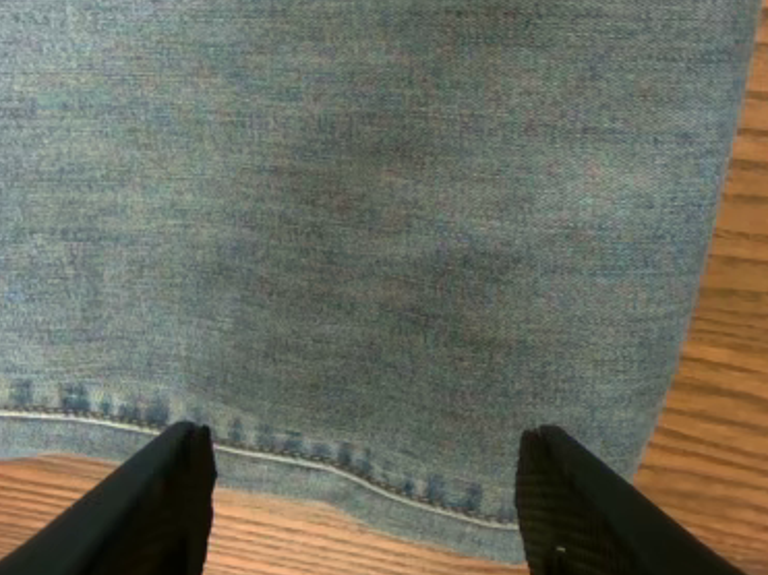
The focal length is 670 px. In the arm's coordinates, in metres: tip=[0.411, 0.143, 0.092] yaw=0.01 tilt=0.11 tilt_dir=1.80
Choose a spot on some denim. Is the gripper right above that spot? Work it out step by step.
Denim: at (224, 156)
Going straight down, the gripper lands at: (372, 230)
Gap right in the picture ≈ -0.041 m
Gap up in the picture ≈ 0.020 m
Picture right, in the arm's axes = (cos(yaw), sin(yaw)) = (cos(0.01), sin(0.01)) = (1.000, 0.010)
Picture up, in the arm's axes = (-sin(yaw), cos(yaw)) = (-0.010, 1.000)
Move = gap right × picture right + gap up × picture up = -0.041 × (1.000, 0.010) + 0.020 × (-0.010, 1.000) = (-0.041, 0.020) m
Goal = tip + move = (0.411, 0.143) + (-0.041, 0.020) = (0.370, 0.163) m
Length of the move = √((-0.041)² + 0.020²) = 0.046 m
Lined up (within 0.02 m)? 0.046 ≥ 0.02, so no
